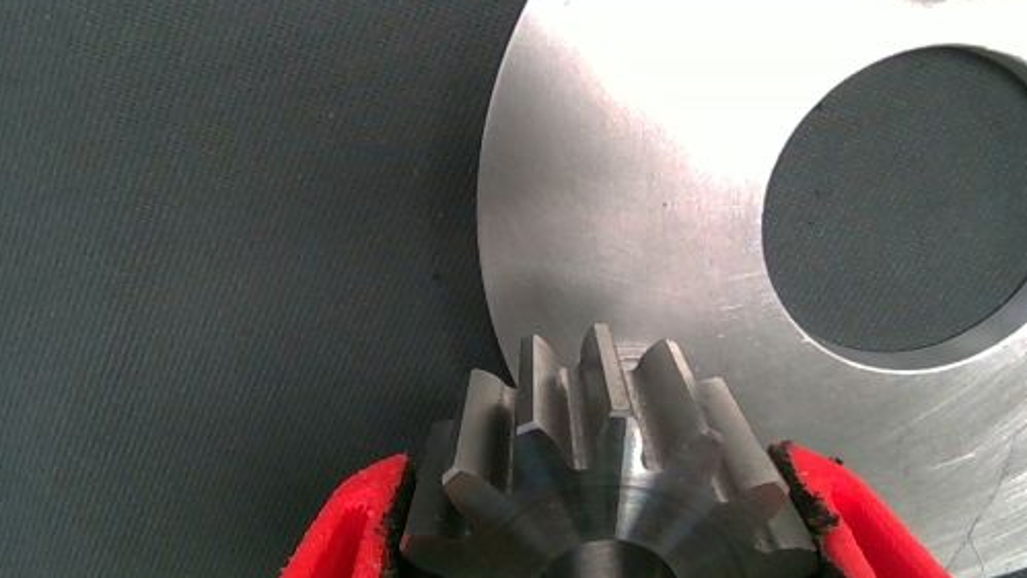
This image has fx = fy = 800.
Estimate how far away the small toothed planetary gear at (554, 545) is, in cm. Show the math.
Actual size: about 3.9 cm
Edges: (402, 545), (811, 545)
Size in pixels = 811 - 402 = 409 px
Depth = focal length * actual size / size in pixels = 800 * 3.9 / 409 = 7.6 cm
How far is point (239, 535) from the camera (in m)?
0.136
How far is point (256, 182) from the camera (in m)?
0.119
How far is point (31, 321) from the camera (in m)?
0.125
